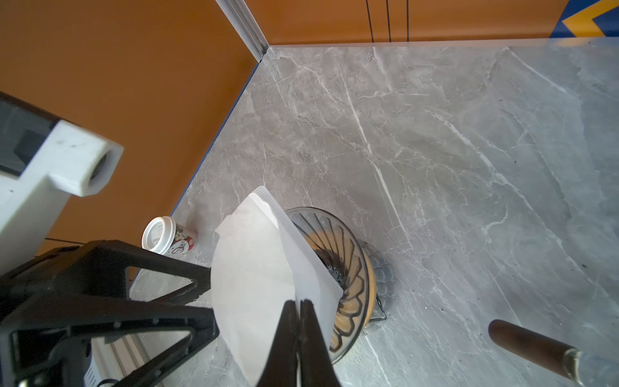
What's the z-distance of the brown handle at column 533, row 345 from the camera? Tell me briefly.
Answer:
Somewhere near 0.169 meters.
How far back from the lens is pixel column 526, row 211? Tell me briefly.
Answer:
Estimated at 0.251 meters.
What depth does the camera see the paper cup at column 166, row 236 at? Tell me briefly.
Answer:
Close to 0.394 meters.
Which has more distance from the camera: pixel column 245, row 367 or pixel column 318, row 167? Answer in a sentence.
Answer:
It's pixel column 318, row 167.
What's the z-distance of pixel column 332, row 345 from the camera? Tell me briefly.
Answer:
Estimated at 0.145 meters.
